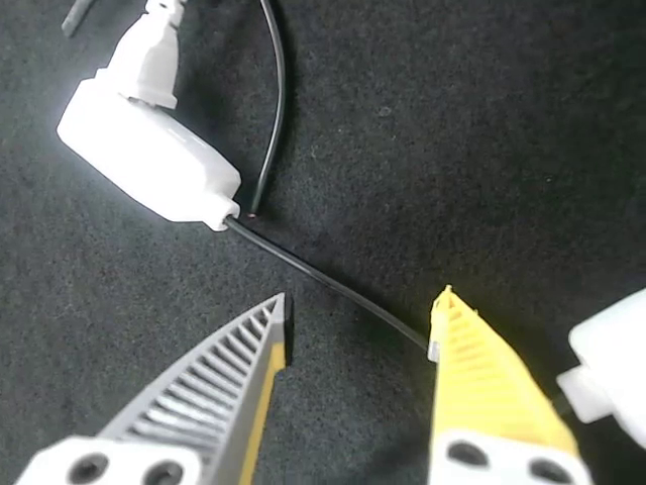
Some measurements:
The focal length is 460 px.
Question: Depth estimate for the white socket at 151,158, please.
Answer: The depth at the white socket at 151,158 is 128 mm.

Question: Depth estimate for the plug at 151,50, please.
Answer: The depth at the plug at 151,50 is 135 mm.

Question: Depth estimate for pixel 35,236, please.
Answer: The depth at pixel 35,236 is 175 mm.

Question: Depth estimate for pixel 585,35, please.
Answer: The depth at pixel 585,35 is 120 mm.

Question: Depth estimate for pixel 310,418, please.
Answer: The depth at pixel 310,418 is 139 mm.

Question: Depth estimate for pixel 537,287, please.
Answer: The depth at pixel 537,287 is 121 mm.

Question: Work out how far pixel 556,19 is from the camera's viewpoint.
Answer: The depth at pixel 556,19 is 122 mm.

